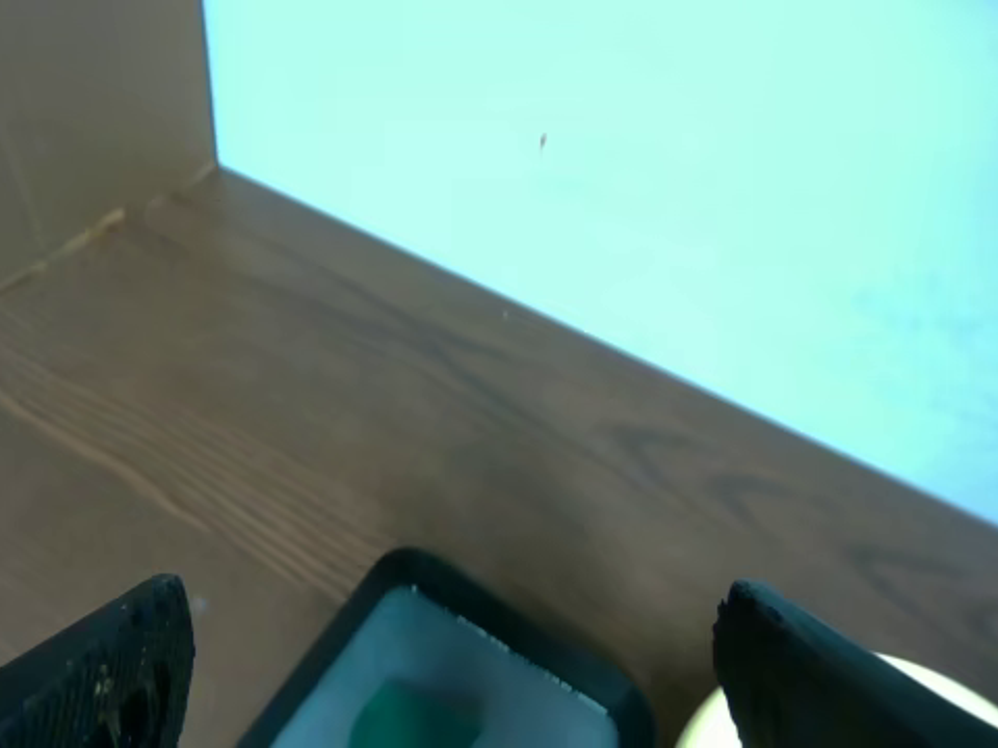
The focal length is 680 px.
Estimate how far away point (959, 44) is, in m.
0.387
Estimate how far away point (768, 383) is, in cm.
58.7
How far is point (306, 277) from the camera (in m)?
0.639
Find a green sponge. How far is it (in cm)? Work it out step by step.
Position in the image: (416, 715)
Edge pixels: (360, 714), (470, 714)
Apparent size = 470 − 360 = 110 px
Physical size ≈ 6.0 cm
Distance = focal length × physical size / apparent size = 680 × 6.0 / 110 = 37.1 cm
